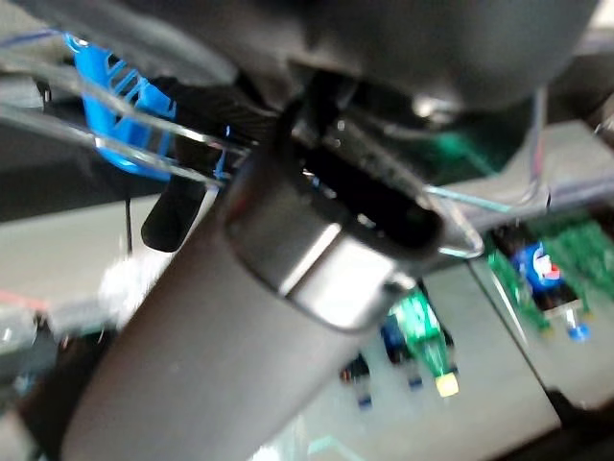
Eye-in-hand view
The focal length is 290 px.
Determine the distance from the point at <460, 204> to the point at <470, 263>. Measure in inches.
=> 12.9 inches
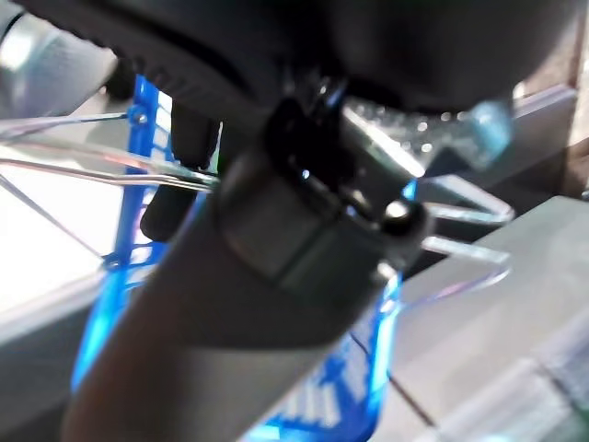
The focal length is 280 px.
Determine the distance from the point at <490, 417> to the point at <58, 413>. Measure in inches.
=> 23.8 inches
